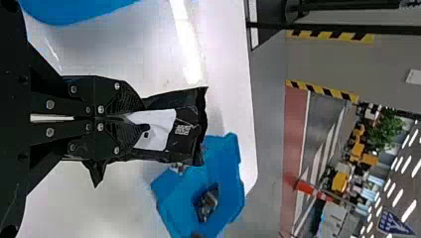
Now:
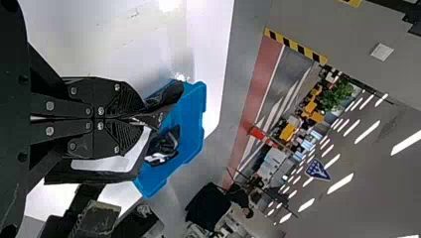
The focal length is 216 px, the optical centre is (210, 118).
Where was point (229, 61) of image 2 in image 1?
[258, 117]
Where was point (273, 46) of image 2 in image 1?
[298, 94]
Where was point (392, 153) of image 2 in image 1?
out of view
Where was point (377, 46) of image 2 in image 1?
[409, 72]
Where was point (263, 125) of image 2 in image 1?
[309, 177]
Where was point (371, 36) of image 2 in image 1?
[399, 64]
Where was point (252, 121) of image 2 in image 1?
[296, 174]
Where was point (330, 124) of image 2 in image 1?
[389, 165]
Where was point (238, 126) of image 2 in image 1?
[281, 181]
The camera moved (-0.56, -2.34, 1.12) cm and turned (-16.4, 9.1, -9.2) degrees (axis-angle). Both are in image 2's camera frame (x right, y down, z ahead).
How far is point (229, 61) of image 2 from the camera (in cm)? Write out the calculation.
Same point in image 1: (258, 117)
Lens distortion: small
Corrected for the turn = (258, 117) rotated by (16.4, -9.1, 9.2) degrees = (229, 59)
Disparity in y = 59 - 61 = -2 px, too small to triangulate
Estimated depth ≈ 239.1 cm
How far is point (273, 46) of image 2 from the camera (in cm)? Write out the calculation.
Same point in image 1: (298, 94)
Lens distortion: small
Corrected for the turn = (298, 94) rotated by (16.4, -9.1, 9.2) degrees = (272, 43)
Disparity in y = 43 - 46 = -3 px, too small to triangulate
Estimated depth ≈ 310.3 cm
